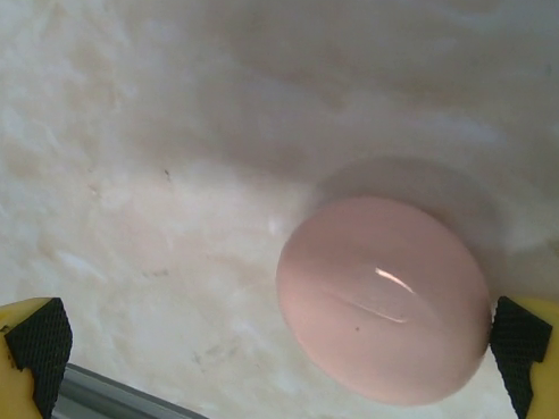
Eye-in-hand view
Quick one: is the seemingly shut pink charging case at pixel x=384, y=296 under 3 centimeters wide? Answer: No
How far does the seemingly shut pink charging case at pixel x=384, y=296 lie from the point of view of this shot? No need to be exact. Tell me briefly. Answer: 10 centimeters, roughly.
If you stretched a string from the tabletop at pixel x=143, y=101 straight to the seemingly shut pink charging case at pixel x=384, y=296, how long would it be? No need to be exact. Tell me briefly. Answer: Looks like 9 centimeters.
